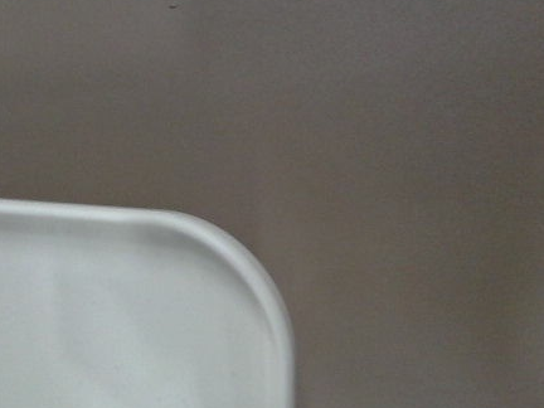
<question>how far away is the surface at [440, 208] from the surface at [170, 9]
Measure in m. Leave out the unit.</question>
<answer>0.150</answer>
<question>Depth of the surface at [175, 370] from the viewer (m)? Leave out the unit.</question>
<answer>0.241</answer>
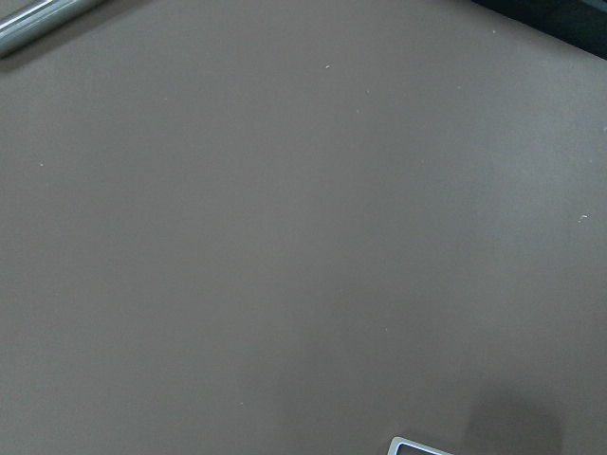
<question>how far away is the surface at [503, 239] from the surface at [494, 340]
Measure in m. Leave out the unit.</question>
<answer>0.101</answer>
<question>Depth of the surface at [457, 279] from the viewer (m)? Leave out the unit.</question>
<answer>0.432</answer>
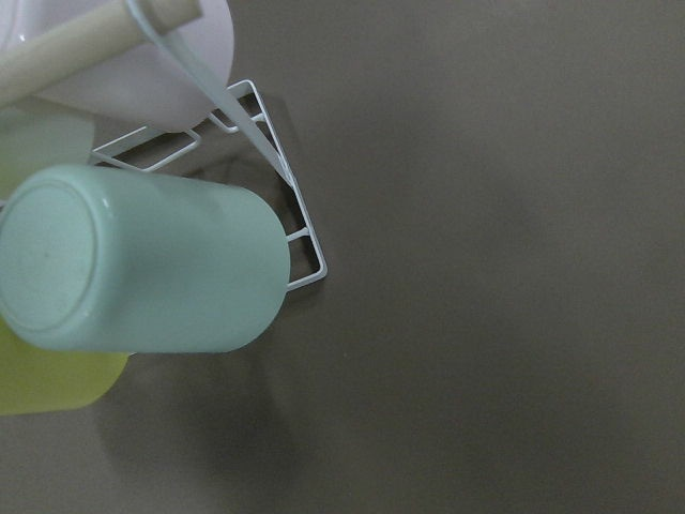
<question>how far away is the surface at [149, 161] from the surface at [303, 239]
Measure in m. Leave out the unit.</question>
<answer>0.116</answer>
<question>Depth of the surface at [425, 116] from the viewer (m)? Leave out the unit.</question>
<answer>0.300</answer>
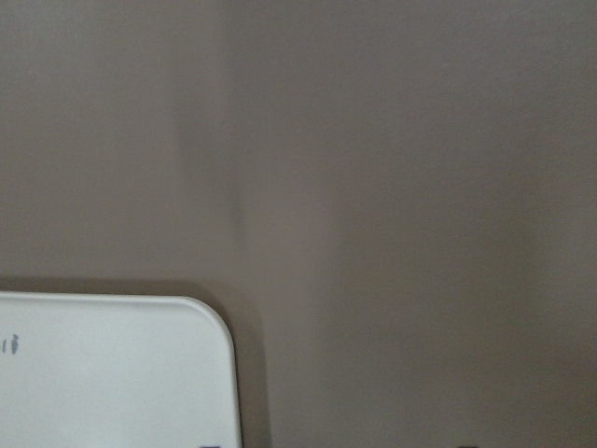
<question>how far away is the surface at [14, 412] from the surface at [406, 390]
Measure in m. Leave out the unit.</question>
<answer>0.309</answer>
<question>Depth of the surface at [113, 390] from the viewer (m)? Leave out the unit.</question>
<answer>0.303</answer>
